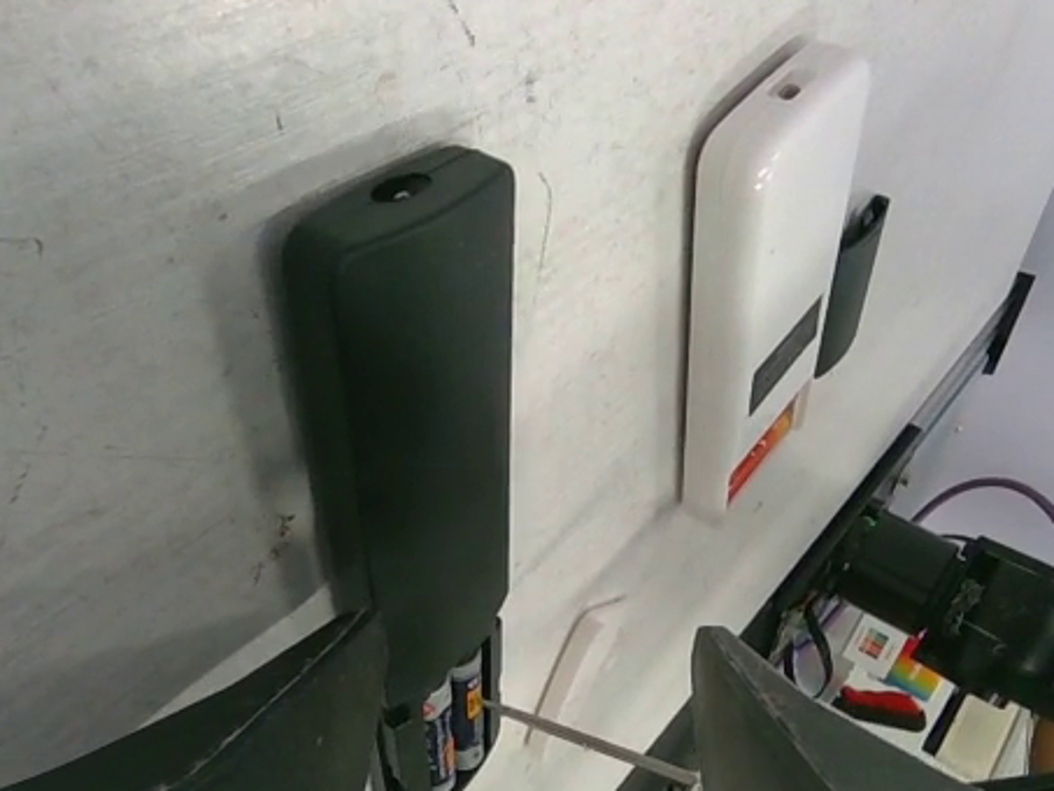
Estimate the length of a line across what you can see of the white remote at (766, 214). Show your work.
Real span ≈ 12.5 cm
Opposite edges: (713, 516), (796, 51)
Apparent span = √((796 − 713)² + (516 − 51)²) = 472 px
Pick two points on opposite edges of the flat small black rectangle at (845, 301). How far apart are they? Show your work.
Real span ≈ 6.2 cm
Opposite edges: (827, 373), (871, 199)
Apparent span = √((871 − 827)² + (373 − 199)²) = 179 px
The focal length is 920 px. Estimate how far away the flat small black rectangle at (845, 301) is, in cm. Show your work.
Depth = focal length × real span ÷ apparent span = 920 × 6.2 ÷ 179 = 31.9 cm
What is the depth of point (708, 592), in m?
0.371
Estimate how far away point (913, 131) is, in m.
0.308
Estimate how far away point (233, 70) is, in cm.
9.9
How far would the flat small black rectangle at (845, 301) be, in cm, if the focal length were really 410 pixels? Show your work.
Depth = focal length × real span ÷ apparent span = 410 × 6.2 ÷ 179 = 14.2 cm
